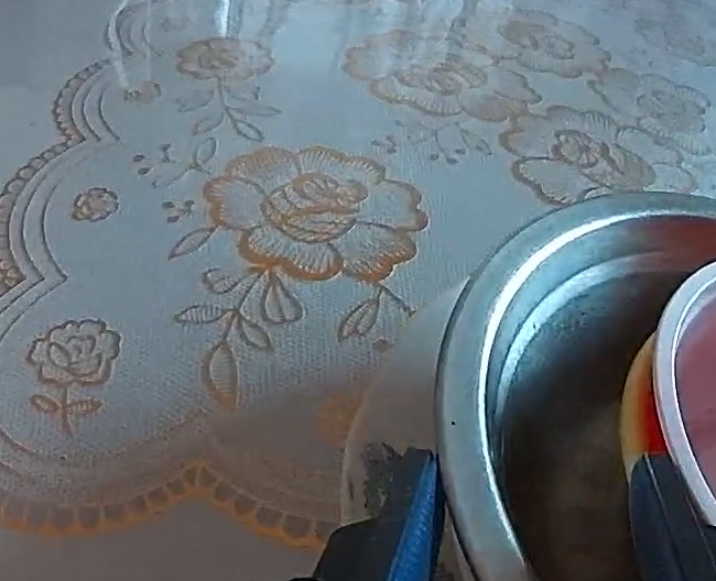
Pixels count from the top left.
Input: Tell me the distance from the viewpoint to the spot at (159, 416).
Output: 19.8 centimetres or so.
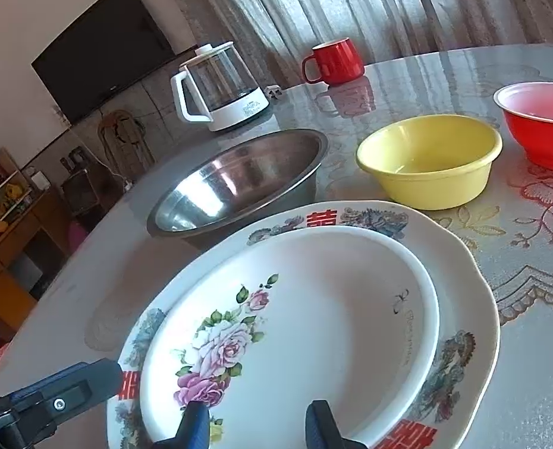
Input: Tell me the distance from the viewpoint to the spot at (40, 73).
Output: 203.2 centimetres or so.
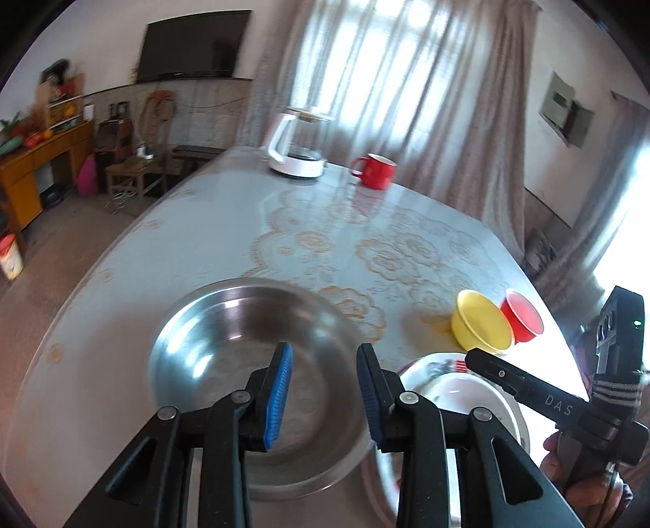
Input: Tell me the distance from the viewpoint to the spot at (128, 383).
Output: 15.6 centimetres or so.
